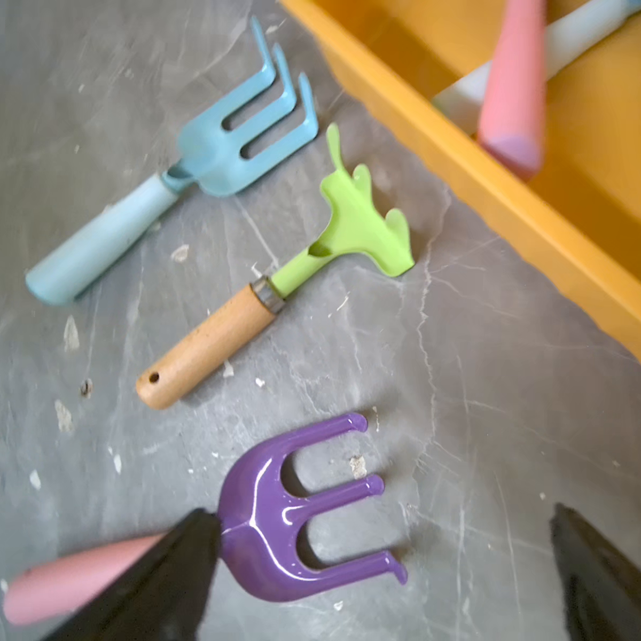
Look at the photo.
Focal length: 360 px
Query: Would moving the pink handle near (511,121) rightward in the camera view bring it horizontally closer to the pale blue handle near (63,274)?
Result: No.
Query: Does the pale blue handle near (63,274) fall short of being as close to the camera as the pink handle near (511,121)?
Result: Yes.
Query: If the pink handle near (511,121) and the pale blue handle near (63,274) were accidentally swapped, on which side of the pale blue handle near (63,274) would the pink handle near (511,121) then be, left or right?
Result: Left.
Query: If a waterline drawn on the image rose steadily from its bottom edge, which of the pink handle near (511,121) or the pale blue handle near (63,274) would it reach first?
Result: The pale blue handle.
